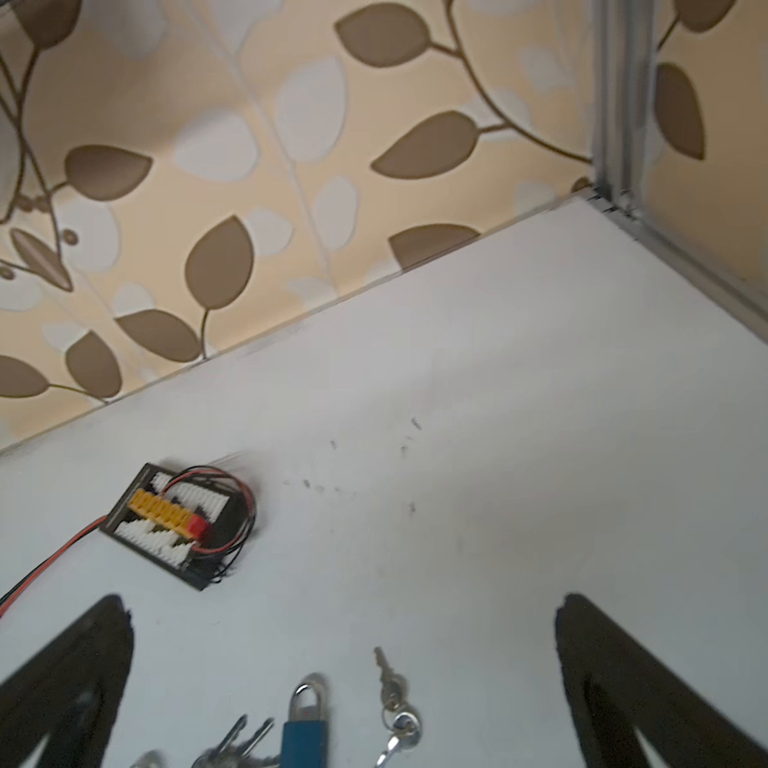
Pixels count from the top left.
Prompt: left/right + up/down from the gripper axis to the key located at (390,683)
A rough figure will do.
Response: Right 3 centimeters, down 16 centimeters.

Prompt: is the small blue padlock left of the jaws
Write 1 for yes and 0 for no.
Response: 1

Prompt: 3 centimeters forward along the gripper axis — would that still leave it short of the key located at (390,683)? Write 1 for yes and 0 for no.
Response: 1

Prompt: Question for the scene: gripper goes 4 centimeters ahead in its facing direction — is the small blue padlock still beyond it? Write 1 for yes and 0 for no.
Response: 1

